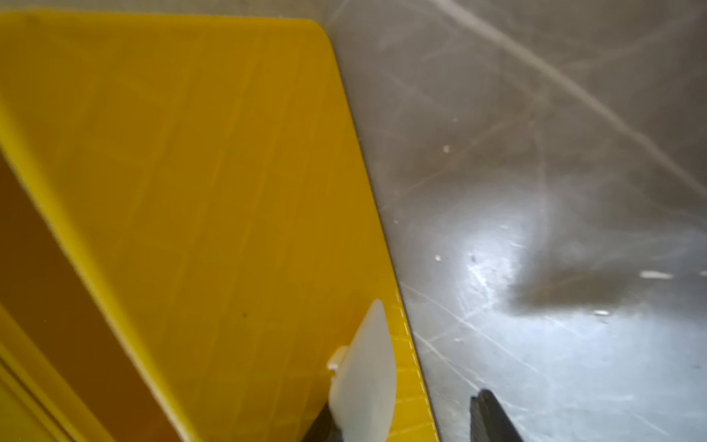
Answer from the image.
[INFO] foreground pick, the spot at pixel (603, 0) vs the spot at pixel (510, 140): the spot at pixel (603, 0)
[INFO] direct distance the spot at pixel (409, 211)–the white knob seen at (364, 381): 4.8 centimetres
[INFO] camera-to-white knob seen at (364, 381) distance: 9.7 centimetres
